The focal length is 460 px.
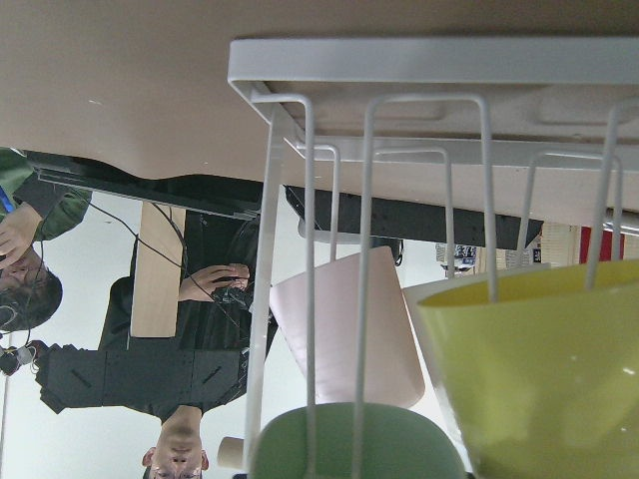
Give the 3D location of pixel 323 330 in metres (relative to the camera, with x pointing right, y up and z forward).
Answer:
(0.002, -0.046, 0.243)

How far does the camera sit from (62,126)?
12.48 inches

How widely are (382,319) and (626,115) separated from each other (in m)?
0.15

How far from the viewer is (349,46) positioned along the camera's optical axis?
0.16m

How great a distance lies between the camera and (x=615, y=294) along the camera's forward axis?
0.372 feet

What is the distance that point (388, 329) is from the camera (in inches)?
9.56

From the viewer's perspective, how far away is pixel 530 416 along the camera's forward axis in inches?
5.20

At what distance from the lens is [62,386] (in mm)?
955

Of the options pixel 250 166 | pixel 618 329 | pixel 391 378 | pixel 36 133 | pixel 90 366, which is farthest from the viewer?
pixel 90 366

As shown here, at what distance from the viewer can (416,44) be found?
154 mm

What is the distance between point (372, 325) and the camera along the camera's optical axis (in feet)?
0.79

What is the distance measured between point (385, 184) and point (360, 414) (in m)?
0.32

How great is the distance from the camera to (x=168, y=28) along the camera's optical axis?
16.2 cm

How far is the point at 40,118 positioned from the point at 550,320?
316 millimetres

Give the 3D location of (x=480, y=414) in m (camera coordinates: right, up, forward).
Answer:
(0.051, -0.055, 0.147)

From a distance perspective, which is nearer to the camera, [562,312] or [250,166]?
[562,312]

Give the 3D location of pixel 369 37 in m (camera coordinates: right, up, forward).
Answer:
(0.017, 0.069, 0.157)

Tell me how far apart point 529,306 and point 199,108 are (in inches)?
7.80

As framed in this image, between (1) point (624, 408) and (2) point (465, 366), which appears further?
(2) point (465, 366)

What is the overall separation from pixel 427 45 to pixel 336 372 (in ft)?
0.54

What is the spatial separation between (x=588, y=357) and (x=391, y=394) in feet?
0.44

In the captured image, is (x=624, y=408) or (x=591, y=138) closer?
(x=624, y=408)

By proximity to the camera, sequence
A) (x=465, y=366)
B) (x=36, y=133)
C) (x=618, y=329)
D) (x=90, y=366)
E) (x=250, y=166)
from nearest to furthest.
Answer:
1. (x=618, y=329)
2. (x=465, y=366)
3. (x=36, y=133)
4. (x=250, y=166)
5. (x=90, y=366)
